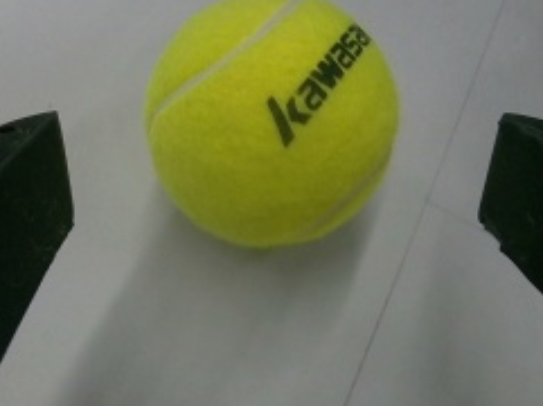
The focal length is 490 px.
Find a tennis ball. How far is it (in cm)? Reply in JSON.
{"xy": [273, 98], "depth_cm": 9.9}
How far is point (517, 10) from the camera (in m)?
0.223
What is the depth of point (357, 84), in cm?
10.5
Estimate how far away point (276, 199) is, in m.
0.106
